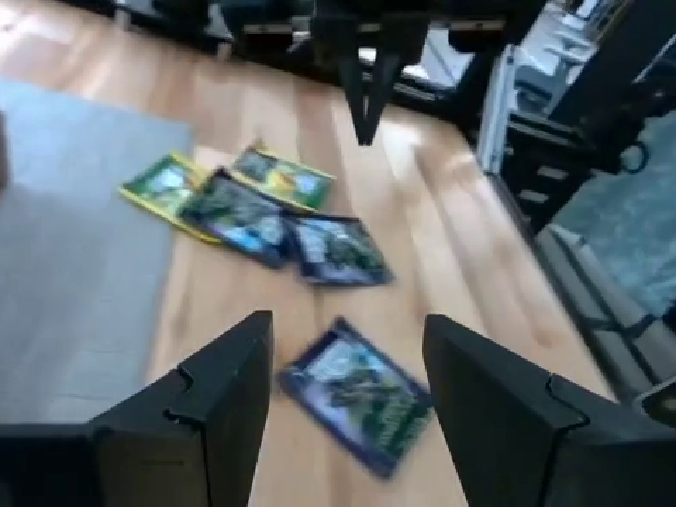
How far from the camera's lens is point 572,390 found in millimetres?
69

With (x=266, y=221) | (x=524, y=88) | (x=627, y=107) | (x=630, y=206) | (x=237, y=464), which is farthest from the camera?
(x=524, y=88)

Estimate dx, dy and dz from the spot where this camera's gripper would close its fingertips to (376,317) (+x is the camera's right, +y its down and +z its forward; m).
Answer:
(0.020, 0.023, 0.196)

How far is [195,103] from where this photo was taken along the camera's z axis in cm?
41.6

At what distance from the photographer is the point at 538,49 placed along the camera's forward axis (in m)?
3.116

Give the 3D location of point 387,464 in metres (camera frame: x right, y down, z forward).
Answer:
(0.025, 0.107, 0.231)

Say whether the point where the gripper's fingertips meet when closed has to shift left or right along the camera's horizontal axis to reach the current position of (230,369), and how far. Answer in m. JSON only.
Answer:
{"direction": "left", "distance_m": 0.023}

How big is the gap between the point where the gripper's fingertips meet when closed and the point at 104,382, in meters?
0.156

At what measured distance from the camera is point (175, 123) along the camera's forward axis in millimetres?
381

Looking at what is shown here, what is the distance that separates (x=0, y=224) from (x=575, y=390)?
28.9 centimetres

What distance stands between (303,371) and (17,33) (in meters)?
0.399

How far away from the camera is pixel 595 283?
2388 mm

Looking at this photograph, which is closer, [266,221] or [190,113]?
[266,221]

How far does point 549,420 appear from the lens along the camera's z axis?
61mm

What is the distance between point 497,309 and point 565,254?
241.2 centimetres

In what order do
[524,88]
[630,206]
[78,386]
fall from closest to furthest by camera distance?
[78,386] → [630,206] → [524,88]

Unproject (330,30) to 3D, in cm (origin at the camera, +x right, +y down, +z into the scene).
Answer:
(-0.5, -13.7, 28.1)

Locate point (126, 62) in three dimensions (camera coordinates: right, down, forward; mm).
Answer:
(-202, -181, 423)

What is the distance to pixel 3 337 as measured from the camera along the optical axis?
20.4 centimetres

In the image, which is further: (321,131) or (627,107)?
(627,107)

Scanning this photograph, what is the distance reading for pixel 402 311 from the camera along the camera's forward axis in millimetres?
318

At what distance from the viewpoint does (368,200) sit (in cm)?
40.5

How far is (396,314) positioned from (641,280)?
246.4cm

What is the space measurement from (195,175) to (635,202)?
2614mm

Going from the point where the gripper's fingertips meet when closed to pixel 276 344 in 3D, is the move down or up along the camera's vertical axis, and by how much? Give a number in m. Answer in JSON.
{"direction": "down", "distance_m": 0.032}

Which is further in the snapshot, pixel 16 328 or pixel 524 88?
pixel 524 88

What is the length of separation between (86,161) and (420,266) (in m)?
0.257
